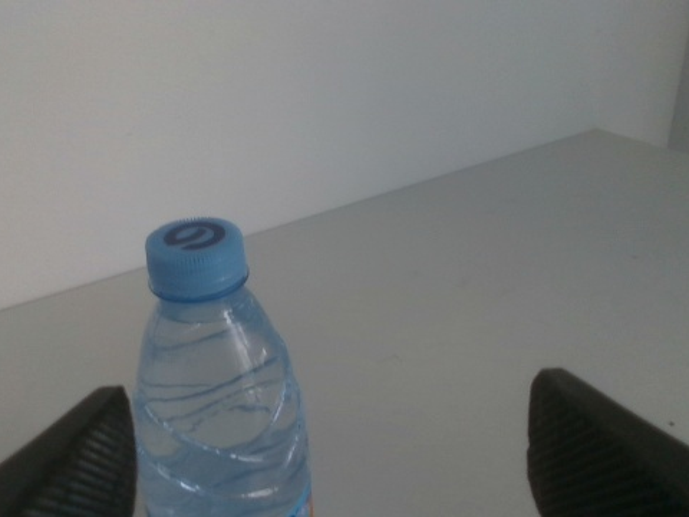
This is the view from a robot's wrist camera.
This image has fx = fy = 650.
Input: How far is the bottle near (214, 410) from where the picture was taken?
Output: 22 cm.
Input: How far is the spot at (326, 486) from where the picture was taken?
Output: 32 cm.
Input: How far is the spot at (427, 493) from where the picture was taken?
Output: 31 cm.
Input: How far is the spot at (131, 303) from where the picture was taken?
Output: 47 cm.
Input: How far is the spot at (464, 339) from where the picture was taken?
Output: 42 cm.
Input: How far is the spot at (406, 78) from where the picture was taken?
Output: 58 cm.
